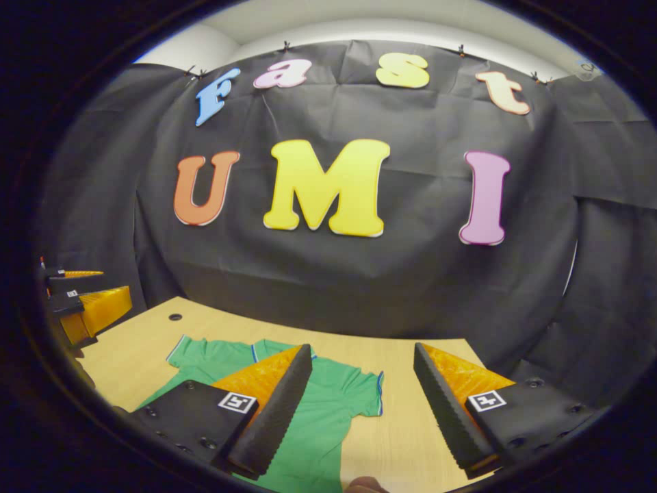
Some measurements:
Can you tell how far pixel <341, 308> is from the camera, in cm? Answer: 62.2 cm
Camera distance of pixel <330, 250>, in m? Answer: 0.595 m
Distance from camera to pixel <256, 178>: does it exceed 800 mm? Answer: nope
